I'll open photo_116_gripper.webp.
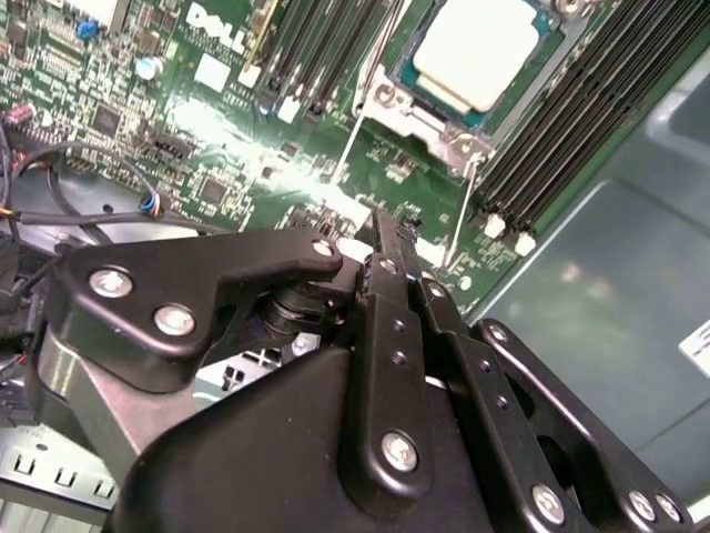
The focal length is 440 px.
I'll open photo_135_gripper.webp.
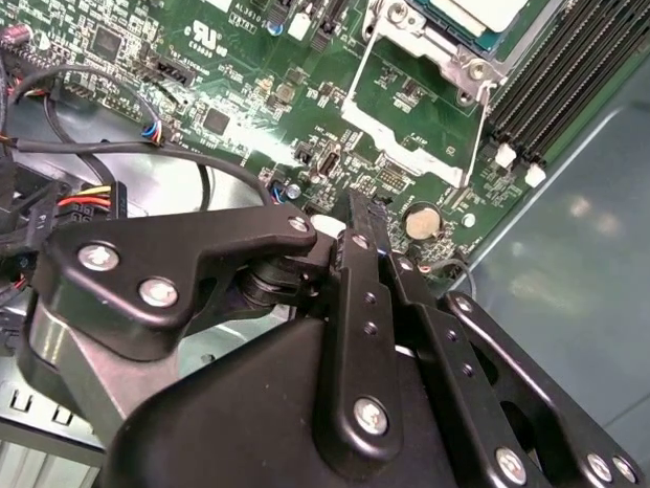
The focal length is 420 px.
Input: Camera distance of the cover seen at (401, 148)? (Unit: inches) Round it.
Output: 8
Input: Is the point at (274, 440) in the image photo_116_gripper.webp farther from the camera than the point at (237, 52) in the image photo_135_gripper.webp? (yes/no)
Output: no
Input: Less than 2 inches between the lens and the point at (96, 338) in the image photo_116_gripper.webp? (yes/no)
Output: no
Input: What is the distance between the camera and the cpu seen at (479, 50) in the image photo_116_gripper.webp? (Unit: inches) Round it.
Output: 7
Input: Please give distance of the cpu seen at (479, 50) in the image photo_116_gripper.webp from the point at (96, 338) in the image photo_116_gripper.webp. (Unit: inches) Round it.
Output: 7
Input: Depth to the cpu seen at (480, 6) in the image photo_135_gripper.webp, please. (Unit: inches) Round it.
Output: 7
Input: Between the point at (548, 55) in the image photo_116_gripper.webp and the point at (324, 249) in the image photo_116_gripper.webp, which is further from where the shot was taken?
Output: point at (548, 55) in the image photo_116_gripper.webp
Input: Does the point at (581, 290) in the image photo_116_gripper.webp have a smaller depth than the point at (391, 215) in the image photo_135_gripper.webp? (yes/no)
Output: yes
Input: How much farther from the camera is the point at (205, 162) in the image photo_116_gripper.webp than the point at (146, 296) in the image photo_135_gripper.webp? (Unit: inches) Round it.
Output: 6
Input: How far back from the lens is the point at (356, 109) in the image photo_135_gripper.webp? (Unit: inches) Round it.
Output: 8
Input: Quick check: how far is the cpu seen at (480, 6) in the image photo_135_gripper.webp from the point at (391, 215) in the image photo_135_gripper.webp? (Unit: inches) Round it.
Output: 4
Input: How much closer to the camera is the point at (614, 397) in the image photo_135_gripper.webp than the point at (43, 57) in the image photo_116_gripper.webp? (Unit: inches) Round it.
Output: 2
